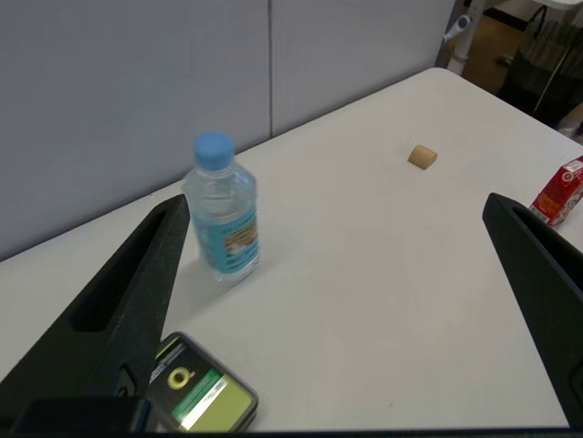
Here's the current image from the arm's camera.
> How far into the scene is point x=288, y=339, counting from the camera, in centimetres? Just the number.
39.7
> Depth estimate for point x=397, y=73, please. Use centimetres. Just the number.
71.0
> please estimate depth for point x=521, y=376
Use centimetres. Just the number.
37.4
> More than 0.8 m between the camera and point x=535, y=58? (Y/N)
Y.
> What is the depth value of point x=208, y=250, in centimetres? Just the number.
39.2
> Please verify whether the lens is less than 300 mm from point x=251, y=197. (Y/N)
N.
